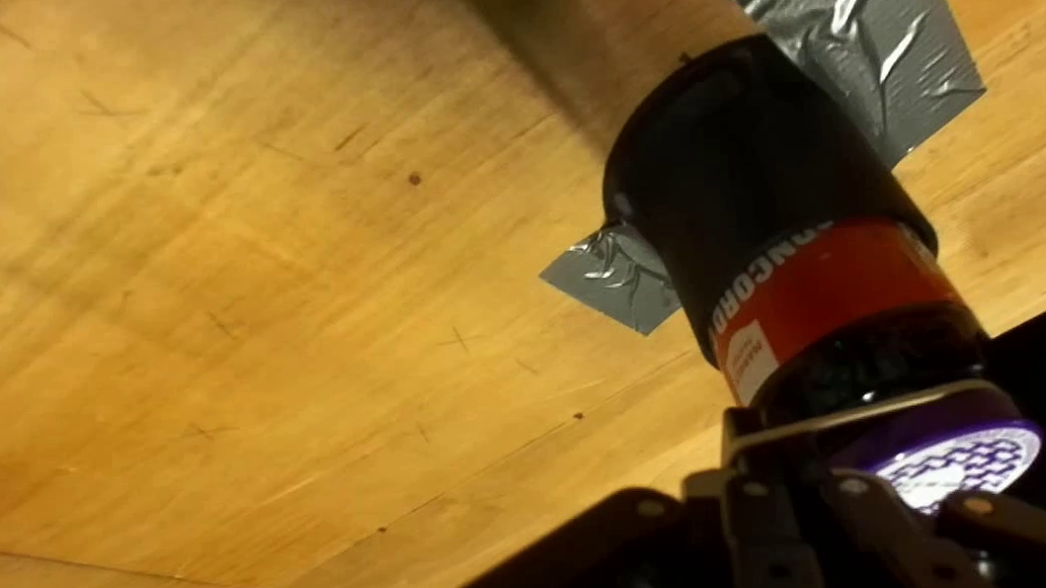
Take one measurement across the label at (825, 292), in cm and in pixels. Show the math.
Real size ≈ 6.6 cm
Opposite edges: (713, 346), (922, 246)
Apparent size = sqrt((922 - 713)^2 + (346 - 246)^2) = 232 px
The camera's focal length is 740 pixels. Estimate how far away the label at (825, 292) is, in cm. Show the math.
Distance from the camera = focal length * real size / apparent size = 740 * 6.6 / 232 = 21.1 cm
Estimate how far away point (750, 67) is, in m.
0.239
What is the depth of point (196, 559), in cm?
39.0
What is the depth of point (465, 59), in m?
0.217
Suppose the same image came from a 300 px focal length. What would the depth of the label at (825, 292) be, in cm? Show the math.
Distance from the camera = focal length * real size / apparent size = 300 * 6.6 / 232 = 8.5 cm
